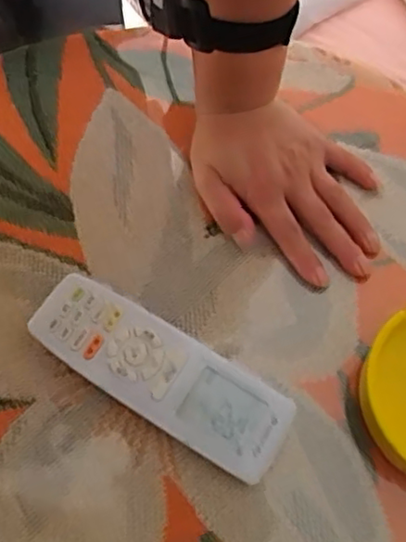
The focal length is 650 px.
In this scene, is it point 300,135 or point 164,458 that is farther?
point 300,135

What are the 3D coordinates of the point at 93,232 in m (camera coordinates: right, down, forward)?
(-0.073, -0.026, 0.436)

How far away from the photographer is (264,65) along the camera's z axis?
399 mm

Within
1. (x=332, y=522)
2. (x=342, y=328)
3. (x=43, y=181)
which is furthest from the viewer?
(x=43, y=181)

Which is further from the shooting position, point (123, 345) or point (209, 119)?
point (209, 119)

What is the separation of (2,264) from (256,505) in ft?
0.720

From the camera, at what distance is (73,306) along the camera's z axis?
1.273 ft

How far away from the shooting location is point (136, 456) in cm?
37.9

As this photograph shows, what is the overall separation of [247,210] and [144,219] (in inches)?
2.78

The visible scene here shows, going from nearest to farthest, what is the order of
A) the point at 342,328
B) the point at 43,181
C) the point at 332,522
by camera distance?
1. the point at 332,522
2. the point at 342,328
3. the point at 43,181

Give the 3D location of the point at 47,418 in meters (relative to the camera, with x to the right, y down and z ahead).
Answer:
(-0.090, 0.085, 0.389)

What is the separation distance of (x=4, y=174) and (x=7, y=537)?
235 millimetres

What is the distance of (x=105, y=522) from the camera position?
1.200ft

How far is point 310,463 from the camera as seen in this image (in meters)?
0.372

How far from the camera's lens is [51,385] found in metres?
0.397

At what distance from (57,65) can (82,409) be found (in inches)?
10.41

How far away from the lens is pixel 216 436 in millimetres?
369

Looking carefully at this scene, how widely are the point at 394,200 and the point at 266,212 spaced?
0.094 metres

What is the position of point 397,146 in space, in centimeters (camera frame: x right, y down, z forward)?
(14.9, -9.6, 48.5)

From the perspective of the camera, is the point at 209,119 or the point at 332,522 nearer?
the point at 332,522

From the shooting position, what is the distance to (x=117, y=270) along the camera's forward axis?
0.423 meters

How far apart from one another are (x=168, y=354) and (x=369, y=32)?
35.8cm

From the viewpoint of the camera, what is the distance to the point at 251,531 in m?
0.359
